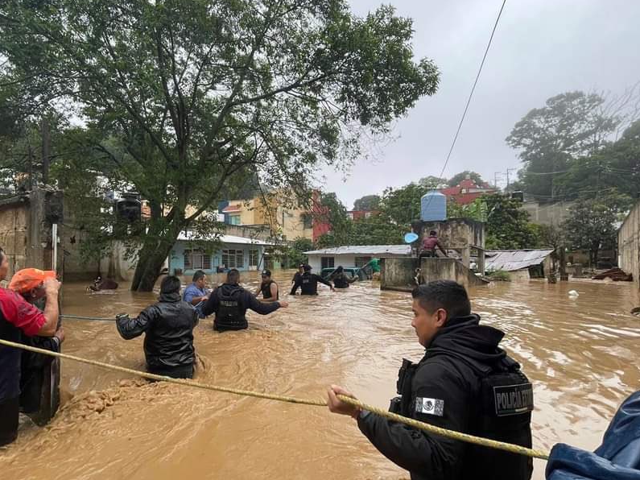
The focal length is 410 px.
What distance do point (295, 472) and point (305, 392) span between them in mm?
1927

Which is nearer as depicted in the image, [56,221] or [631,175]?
[56,221]

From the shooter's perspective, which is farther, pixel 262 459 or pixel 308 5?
pixel 308 5

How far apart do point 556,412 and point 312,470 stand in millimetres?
2815

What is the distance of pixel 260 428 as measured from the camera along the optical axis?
3686 mm

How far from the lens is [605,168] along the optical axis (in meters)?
43.3

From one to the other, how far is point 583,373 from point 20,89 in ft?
42.2

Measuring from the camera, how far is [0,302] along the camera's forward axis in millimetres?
2731

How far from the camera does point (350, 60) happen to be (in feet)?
36.0

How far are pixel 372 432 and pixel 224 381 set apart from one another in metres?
3.94

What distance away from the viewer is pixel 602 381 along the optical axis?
213 inches

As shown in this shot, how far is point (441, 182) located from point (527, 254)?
64.8 feet

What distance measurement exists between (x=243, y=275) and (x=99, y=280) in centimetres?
1337

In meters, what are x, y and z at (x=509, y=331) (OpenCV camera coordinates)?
(3.70, 1.83, 8.55)

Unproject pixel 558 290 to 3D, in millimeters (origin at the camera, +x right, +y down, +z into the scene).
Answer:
(8751, 1912, 16246)

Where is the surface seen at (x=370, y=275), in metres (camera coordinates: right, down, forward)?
(3.03, 2.23, 26.01)

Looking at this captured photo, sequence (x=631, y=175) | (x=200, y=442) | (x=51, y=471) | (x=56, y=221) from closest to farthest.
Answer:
(x=51, y=471) < (x=200, y=442) < (x=56, y=221) < (x=631, y=175)

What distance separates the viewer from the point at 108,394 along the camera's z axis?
158 inches

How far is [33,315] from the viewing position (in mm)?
2847

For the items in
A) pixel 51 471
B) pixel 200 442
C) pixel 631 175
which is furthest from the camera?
pixel 631 175

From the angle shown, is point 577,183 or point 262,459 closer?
point 262,459

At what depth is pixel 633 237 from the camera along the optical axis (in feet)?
64.3

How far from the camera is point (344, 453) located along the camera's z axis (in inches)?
131
